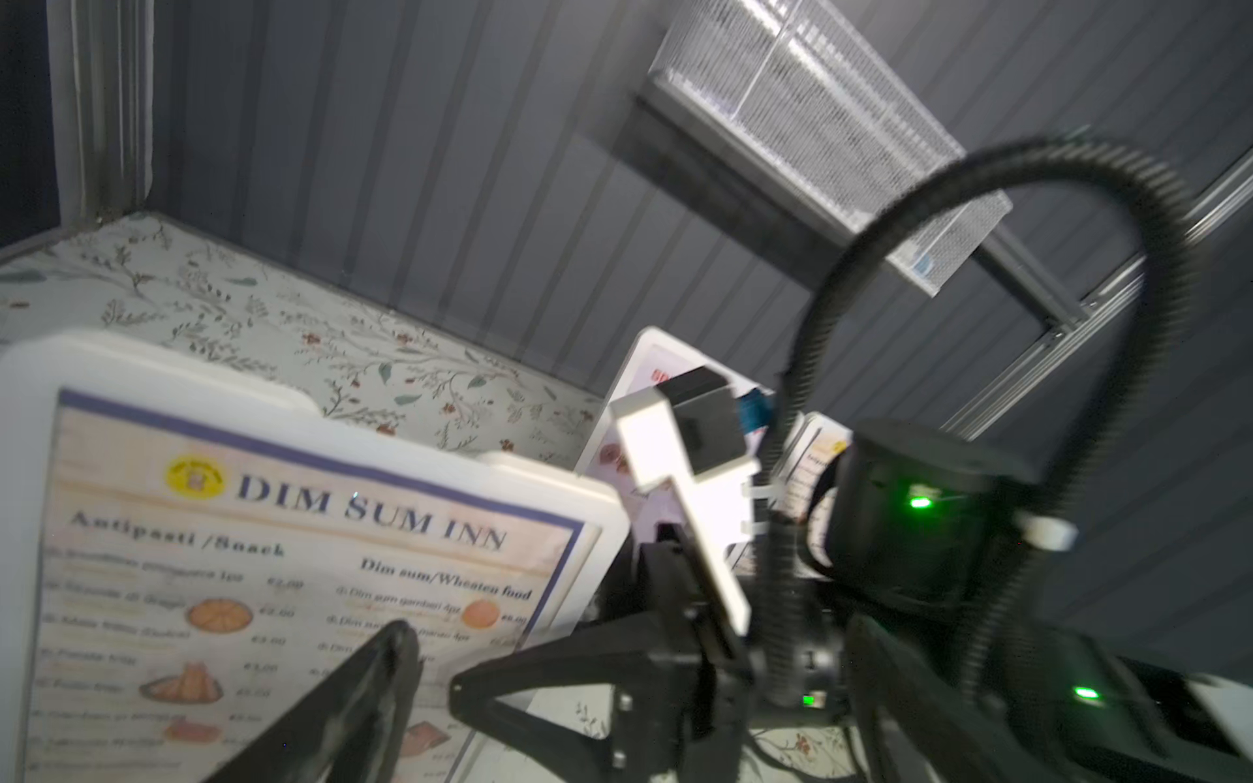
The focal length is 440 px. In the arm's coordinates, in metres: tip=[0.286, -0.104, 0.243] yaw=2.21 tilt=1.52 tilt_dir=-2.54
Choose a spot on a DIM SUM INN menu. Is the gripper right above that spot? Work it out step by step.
DIM SUM INN menu: pixel (237, 556)
Going straight down, the gripper lands: below the picture
Offset right in the picture ≈ -0.093 m
Offset up in the picture ≈ 0.034 m
Picture right, in the arm's axes = (cos(yaw), sin(yaw)) = (cos(2.21), sin(2.21)) = (-0.597, 0.803)
Picture up, in the arm's axes = (-sin(yaw), cos(yaw)) = (-0.803, -0.597)
Move = offset right × picture right + offset up × picture up = -0.093 × (-0.597, 0.803) + 0.034 × (-0.803, -0.597) = (0.028, -0.095) m
New position = tip + move = (0.286, -0.104) + (0.028, -0.095) = (0.314, -0.199) m
Length of the move = √(0.028² + (-0.095)²) = 0.099 m
Lined up (within 0.02 m)? 0.099 ≥ 0.02, so no
